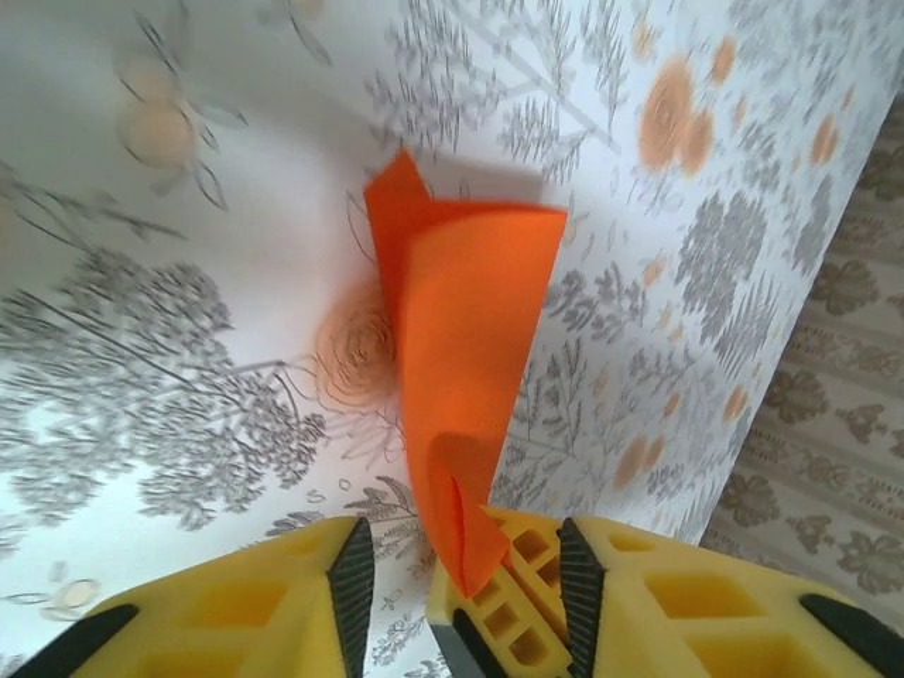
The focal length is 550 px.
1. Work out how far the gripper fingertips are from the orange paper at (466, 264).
about 9.2 centimetres
